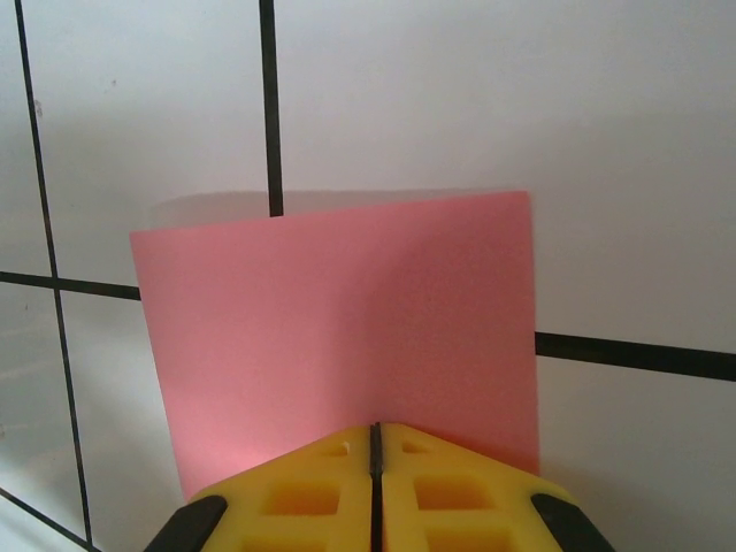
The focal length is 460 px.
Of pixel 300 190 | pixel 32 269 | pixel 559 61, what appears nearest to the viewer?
pixel 559 61

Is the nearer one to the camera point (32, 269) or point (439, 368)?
point (439, 368)

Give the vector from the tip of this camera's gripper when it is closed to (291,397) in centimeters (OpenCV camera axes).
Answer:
(-1.9, -0.8, 1.0)

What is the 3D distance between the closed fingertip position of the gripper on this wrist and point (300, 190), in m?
0.056

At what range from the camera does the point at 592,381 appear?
7.2 cm

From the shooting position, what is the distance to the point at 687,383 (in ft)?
0.214

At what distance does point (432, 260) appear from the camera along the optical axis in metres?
0.081

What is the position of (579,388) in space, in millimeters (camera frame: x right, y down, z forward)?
(34, 17, 73)

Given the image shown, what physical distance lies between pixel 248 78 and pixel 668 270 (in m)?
0.087

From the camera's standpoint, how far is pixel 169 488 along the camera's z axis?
0.136 metres

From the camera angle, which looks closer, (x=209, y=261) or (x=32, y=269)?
(x=209, y=261)

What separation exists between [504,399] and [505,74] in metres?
0.054

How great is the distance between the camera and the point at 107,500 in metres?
0.156

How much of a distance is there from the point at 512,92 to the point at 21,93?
0.512ft

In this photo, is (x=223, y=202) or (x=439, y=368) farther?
(x=223, y=202)

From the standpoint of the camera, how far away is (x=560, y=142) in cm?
6.9

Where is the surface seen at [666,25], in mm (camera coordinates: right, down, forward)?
(40, -34, 60)

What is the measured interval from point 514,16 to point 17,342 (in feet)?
0.654

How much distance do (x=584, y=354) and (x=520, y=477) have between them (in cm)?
2.2

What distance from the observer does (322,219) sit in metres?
0.091

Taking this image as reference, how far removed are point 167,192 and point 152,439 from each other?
0.075 metres

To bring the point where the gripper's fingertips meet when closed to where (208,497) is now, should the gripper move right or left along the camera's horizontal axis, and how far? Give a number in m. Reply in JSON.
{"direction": "left", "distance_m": 0.024}

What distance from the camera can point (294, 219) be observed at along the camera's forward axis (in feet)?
0.311

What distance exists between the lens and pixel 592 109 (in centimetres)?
6.6

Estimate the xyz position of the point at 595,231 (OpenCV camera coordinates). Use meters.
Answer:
(0.034, -0.007, 0.068)

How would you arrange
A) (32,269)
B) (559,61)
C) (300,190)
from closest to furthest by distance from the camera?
1. (559,61)
2. (300,190)
3. (32,269)

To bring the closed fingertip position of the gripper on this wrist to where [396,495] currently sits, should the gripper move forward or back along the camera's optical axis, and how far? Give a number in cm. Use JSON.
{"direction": "back", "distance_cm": 3.0}
